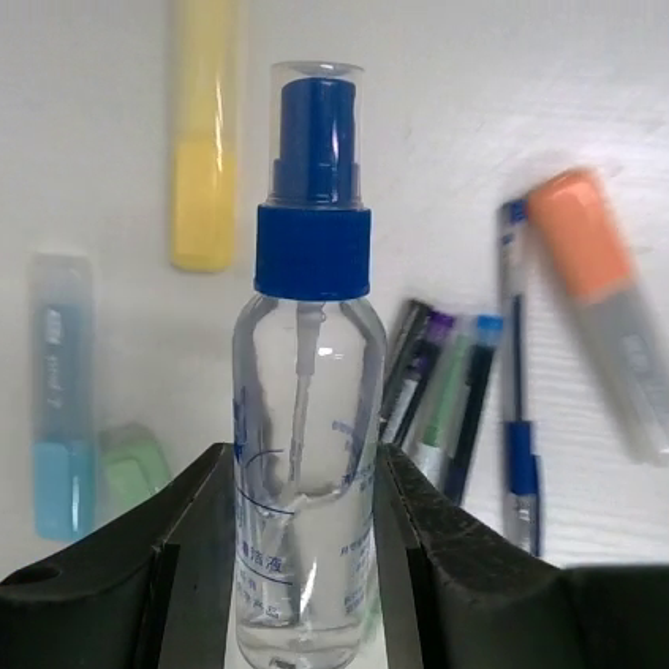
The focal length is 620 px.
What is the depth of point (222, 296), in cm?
24.2
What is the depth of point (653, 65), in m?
0.217
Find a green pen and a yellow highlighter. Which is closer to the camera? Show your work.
Green pen: at (429, 442), depth ≈ 24.5 cm
Yellow highlighter: at (204, 22), depth ≈ 22.1 cm
Comparison: 22.1 < 24.5
Closer: yellow highlighter
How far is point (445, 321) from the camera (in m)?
0.235
